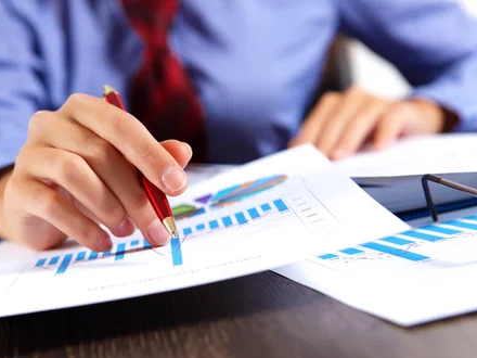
1. How far is the red pen at pixel (x=145, y=183) from where the picture was taken? Round it.
45 centimeters.
2. Not the pixel distance, the real one: how far is the white paper at pixel (x=136, y=268) from the red pen at pixel (x=145, y=183)? Round it.
6 centimeters.
3. What's the depth to the white paper at pixel (x=136, y=268)? Round it.
41 centimeters.
4. Please determine whether pixel (x=52, y=203) is closer to the camera than pixel (x=455, y=332). (yes/no)
No.
5. What is the distance between the camera and pixel (x=450, y=335)? Round it.
33 centimeters.
6. Tell me the distance from the camera to pixel (x=337, y=346). Round it.
33 centimeters.
7. distance pixel (x=52, y=203) and pixel (x=455, y=332)
Round it.
25 centimeters.
